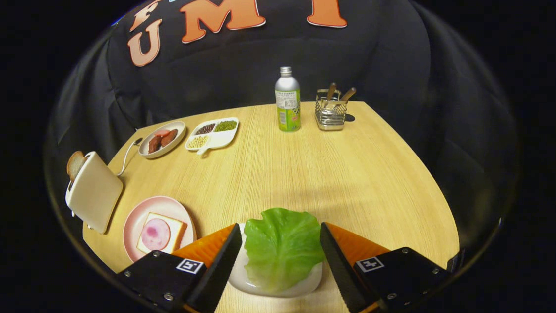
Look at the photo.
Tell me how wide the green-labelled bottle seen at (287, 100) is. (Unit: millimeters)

It measures about 60 millimeters.

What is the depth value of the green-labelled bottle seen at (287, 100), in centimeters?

The camera is 36.8 centimeters from the green-labelled bottle seen at (287, 100).

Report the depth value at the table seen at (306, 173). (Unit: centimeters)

About 31.8 centimeters from the camera.

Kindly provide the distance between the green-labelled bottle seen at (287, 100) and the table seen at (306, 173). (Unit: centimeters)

Close to 20.2 centimeters.

